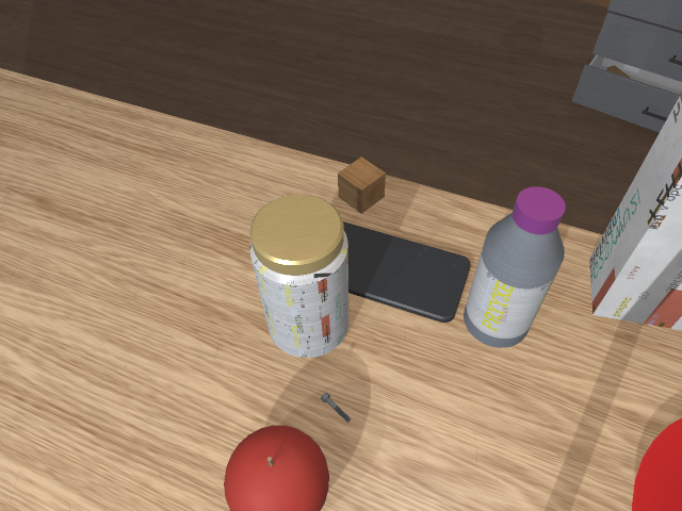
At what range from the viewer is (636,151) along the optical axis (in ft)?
6.145

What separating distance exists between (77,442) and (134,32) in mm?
2406

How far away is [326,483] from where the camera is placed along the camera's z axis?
34.3 cm

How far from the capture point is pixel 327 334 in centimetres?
41.5

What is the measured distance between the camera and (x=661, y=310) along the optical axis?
43.4cm

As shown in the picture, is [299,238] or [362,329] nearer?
[299,238]

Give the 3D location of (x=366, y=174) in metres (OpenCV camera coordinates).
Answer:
(0.024, -0.078, 0.522)

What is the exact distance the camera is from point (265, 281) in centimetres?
36.5

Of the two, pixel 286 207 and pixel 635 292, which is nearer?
pixel 286 207

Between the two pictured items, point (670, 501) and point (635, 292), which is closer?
point (670, 501)

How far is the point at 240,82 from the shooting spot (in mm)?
2165

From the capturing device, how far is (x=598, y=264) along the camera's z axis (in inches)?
18.35

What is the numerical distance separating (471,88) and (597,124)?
472 mm

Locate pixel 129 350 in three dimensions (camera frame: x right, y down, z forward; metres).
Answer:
(-0.172, 0.078, 0.447)

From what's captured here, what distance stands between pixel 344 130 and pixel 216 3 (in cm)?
109.7

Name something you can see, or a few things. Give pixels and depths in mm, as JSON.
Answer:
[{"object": "phone", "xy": [405, 274], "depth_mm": 479}, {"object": "cube", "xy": [361, 184], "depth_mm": 514}, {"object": "jar", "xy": [302, 274], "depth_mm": 350}, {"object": "bottle", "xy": [516, 269], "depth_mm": 365}]

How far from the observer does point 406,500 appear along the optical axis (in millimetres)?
372

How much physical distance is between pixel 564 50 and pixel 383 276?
216.4 cm
